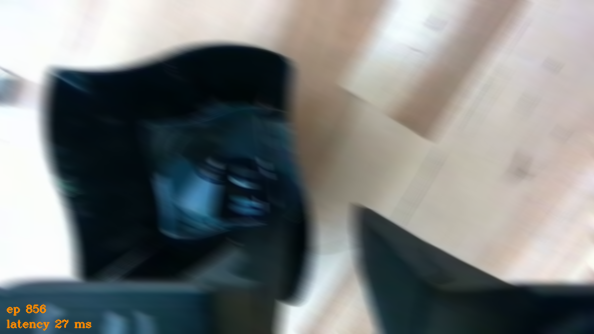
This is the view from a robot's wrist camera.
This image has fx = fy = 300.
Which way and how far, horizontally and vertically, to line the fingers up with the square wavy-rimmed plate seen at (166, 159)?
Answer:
Left by 2.3 inches / up by 0.8 inches.
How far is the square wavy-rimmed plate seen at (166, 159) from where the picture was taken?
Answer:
Around 4.4 inches.
